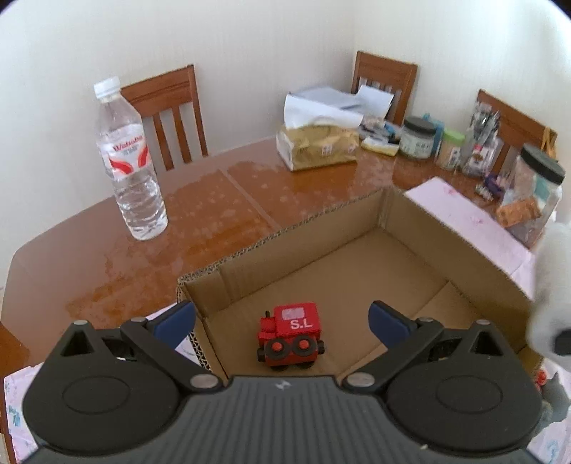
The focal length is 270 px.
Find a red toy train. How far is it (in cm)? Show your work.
Location: (288, 339)
Edge pixels: (258, 341), (320, 333)
Apparent size = √((320 - 258)² + (341 - 333)²) = 63 px
Physical size ≈ 5.0 cm
Depth = focal length × physical size / apparent size = 270 × 5.0 / 63 = 21.4 cm
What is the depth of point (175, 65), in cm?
82.7
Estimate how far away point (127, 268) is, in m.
0.30
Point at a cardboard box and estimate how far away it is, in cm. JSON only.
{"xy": [373, 247], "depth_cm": 30.5}
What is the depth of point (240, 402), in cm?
5.1
